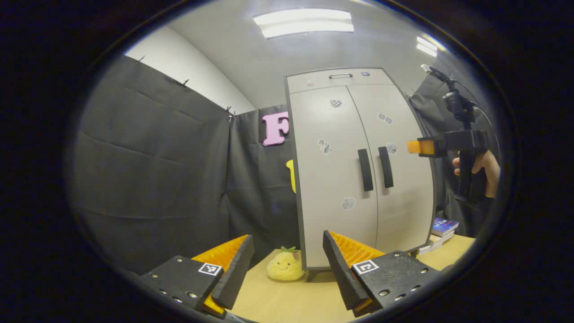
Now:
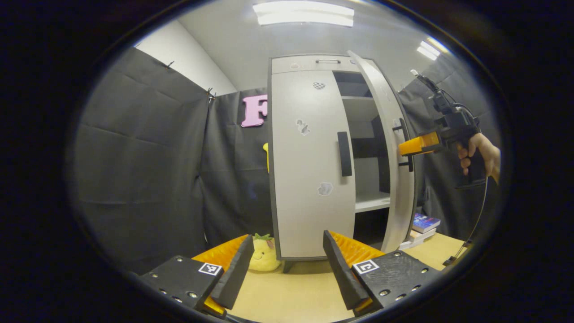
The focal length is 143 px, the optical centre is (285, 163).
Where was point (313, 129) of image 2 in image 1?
[334, 148]
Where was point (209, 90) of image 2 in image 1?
[228, 109]
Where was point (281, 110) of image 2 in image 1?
[302, 130]
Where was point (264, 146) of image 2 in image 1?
[288, 163]
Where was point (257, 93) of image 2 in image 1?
[276, 111]
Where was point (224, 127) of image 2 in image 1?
[247, 145]
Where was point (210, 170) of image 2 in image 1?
[236, 187]
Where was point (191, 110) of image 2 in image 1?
[213, 129]
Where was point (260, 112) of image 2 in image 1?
[280, 130]
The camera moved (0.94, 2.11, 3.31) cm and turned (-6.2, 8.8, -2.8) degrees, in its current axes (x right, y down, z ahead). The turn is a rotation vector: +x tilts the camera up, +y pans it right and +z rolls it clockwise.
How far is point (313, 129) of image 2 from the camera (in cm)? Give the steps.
Same point in image 1: (334, 148)
Lens distortion: too large to triangulate
Depth ≈ 46.8 cm
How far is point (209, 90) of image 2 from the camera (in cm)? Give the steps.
Same point in image 1: (228, 109)
Lens distortion: too large to triangulate
Depth ≈ 112.8 cm
